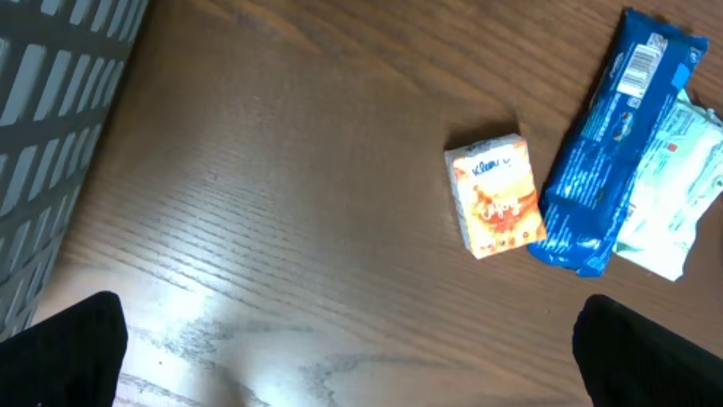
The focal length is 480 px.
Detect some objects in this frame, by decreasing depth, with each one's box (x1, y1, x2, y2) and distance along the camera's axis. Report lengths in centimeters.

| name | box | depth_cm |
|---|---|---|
| blue snack bar | [528, 9, 708, 276] | 33.0 |
| small orange white box | [445, 134, 547, 258] | 31.3 |

